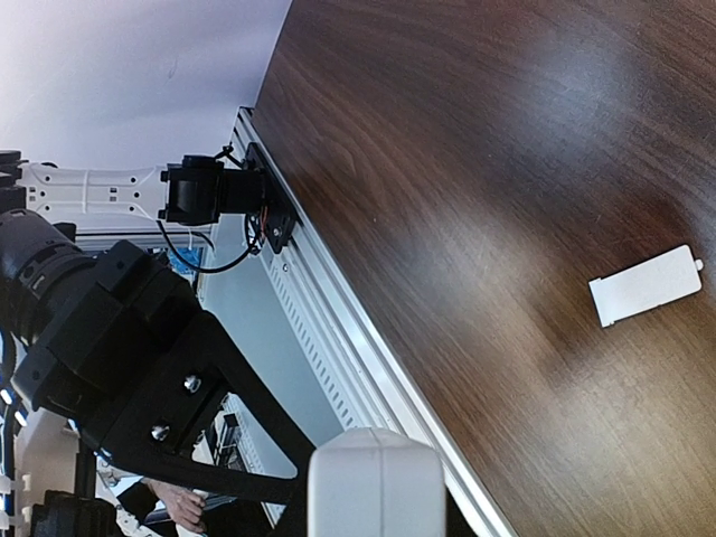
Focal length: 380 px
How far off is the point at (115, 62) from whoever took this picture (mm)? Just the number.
440
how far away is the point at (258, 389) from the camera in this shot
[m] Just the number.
0.122
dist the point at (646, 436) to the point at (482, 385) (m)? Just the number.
0.121
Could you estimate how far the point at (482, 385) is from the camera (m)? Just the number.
0.251
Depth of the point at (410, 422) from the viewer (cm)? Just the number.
31.1
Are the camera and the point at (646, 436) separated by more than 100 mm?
Yes
